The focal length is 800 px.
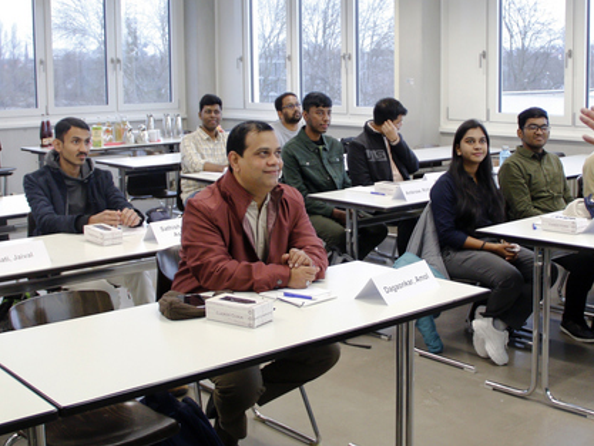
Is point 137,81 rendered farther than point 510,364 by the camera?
Yes

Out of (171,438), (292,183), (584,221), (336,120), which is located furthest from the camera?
(336,120)

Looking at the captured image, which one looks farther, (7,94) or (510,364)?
(7,94)

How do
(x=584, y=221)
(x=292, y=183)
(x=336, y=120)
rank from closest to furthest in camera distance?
(x=584, y=221), (x=292, y=183), (x=336, y=120)

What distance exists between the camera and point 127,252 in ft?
11.0

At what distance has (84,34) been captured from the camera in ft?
32.6

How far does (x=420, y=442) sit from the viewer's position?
3084 millimetres

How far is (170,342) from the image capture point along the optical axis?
2.18 m

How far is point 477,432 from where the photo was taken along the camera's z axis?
3.17m

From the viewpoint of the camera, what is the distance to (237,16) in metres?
10.4

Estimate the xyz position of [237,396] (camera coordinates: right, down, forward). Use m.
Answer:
(-0.19, 0.55, 2.55)

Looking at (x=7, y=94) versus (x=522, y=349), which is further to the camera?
(x=7, y=94)

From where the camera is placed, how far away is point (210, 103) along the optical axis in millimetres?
6230

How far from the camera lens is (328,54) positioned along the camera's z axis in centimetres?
934

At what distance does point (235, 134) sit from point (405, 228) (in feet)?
7.37

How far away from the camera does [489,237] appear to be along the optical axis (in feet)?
13.5

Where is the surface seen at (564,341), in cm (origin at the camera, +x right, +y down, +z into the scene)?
(143, 63, 427)

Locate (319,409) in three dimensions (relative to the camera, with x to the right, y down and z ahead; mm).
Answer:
(97, 788, 3417)

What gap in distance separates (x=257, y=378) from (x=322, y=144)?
2.73m

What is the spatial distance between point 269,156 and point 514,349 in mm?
2054

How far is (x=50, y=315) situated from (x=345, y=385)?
1.50 metres

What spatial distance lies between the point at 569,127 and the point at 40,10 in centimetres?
620

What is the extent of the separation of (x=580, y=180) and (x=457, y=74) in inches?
103
